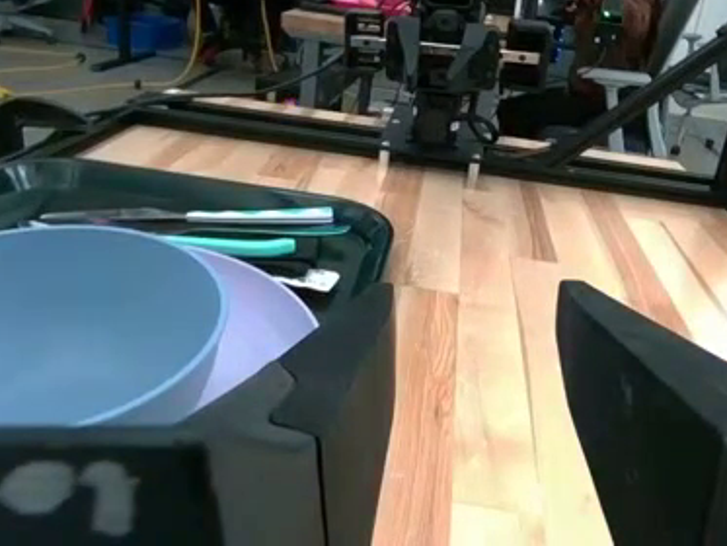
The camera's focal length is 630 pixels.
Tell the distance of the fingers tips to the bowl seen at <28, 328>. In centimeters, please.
around 29 centimeters
